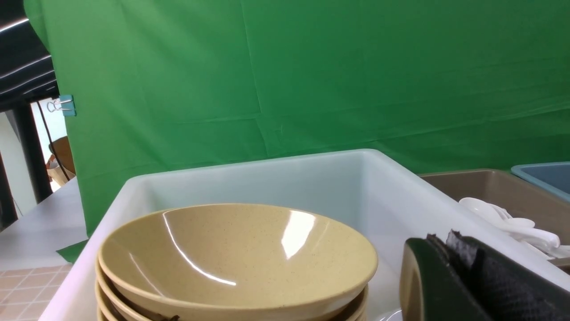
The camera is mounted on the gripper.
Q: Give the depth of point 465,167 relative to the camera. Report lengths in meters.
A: Approx. 0.747 metres.
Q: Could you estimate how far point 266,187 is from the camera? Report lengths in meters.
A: Approx. 0.660 metres.
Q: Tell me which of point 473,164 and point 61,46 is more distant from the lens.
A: Point 473,164.
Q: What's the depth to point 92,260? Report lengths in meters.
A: Approx. 0.388 metres.
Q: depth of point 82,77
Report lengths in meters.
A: Approx. 0.660 metres.
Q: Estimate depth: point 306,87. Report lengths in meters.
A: Approx. 0.685 metres.
